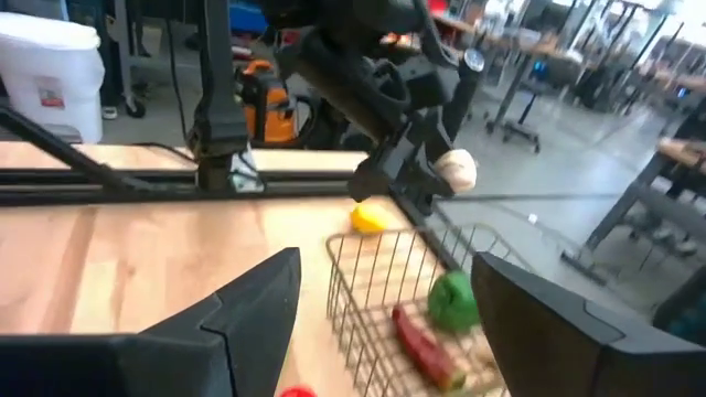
The camera is separated from pixel <678, 94> by 448 centimeters.
The camera is separated from pixel <504, 361> by 9 centimeters.
The camera is separated from pixel <549, 136> by 471 centimeters.
